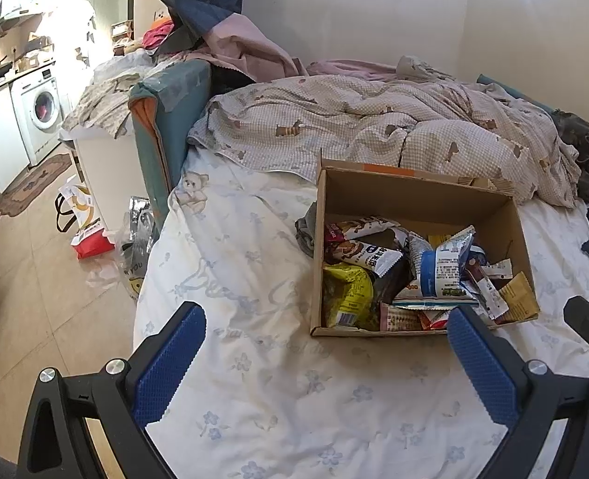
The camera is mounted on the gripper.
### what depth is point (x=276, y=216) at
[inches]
It's 19.8 in away.

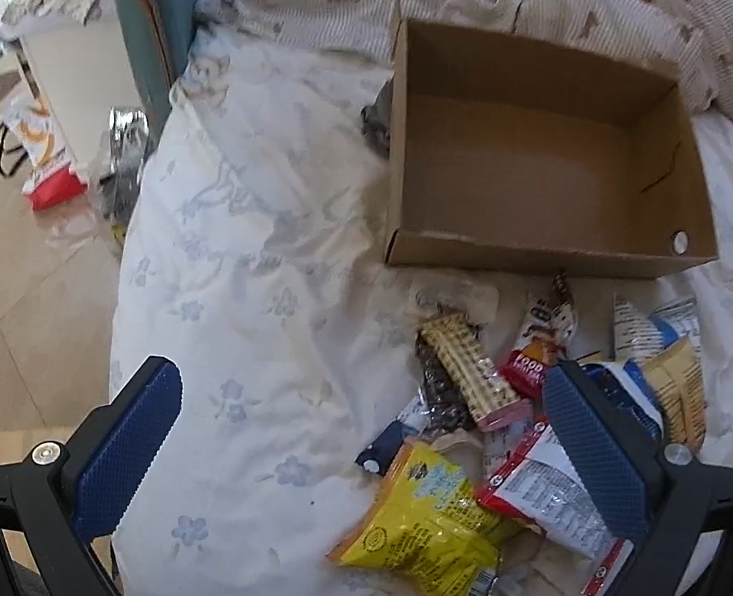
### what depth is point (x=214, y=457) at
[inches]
It's 9.9 in away.

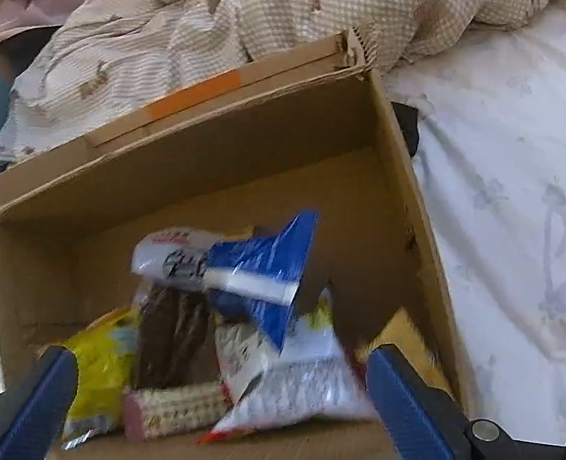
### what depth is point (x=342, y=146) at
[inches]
It's 10.7 in away.

